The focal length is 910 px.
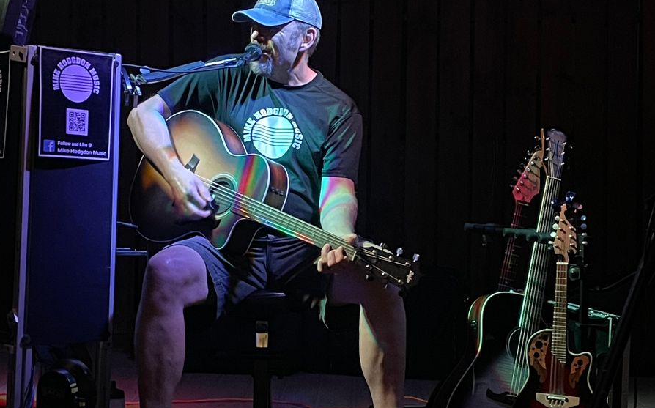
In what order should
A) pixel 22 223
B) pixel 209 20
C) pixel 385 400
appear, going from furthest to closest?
pixel 209 20, pixel 385 400, pixel 22 223

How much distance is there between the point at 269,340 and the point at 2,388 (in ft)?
6.31

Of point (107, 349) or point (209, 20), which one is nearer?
point (107, 349)

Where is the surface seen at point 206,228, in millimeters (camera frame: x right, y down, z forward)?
(-417, 86, 3146)

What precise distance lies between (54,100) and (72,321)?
26.1 inches

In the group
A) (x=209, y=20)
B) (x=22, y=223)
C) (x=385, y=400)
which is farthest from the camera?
(x=209, y=20)

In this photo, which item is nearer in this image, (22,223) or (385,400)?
(22,223)

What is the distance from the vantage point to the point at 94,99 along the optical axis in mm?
2785

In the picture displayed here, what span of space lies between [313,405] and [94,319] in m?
1.69

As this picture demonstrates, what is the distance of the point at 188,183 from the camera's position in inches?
122

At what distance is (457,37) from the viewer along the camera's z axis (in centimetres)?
551

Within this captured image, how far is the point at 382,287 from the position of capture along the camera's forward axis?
3.08 metres

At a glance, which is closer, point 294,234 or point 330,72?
point 294,234

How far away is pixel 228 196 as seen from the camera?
3147 millimetres

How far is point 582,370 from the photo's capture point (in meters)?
3.13

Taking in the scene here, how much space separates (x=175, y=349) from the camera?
298 centimetres

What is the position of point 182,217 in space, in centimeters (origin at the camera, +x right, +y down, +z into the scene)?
(-50, 5, 313)

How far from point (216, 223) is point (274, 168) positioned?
0.95 ft

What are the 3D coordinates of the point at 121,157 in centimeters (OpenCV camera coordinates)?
(-124, -28, 549)

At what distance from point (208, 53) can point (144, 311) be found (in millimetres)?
2866

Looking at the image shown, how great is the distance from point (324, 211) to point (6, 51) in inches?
47.5

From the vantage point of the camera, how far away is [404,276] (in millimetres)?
3009

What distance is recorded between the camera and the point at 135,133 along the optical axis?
3.23m
